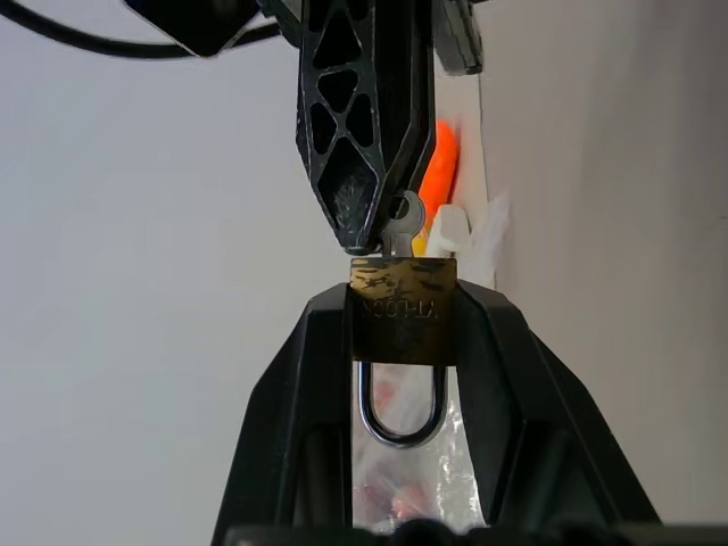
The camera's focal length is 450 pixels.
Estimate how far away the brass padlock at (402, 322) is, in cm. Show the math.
Physical size ≈ 2.2 cm
Endpoints: (401, 363), (404, 257)
Size in pixels = √((404 - 401)² + (363 - 257)²) = 106 px
Distance = focal length · physical size / size in pixels = 450 · 2.2 / 106 = 9.3 cm
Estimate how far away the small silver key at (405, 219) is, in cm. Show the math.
Physical size ≈ 1.4 cm
Endpoints: (392, 255), (415, 194)
Size in pixels = √((415 - 392)² + (255 - 194)²) = 65 px
Distance = focal length · physical size / size in pixels = 450 · 1.4 / 65 = 9.7 cm
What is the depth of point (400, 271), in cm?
9.3
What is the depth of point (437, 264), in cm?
9.2
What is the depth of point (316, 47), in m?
0.095
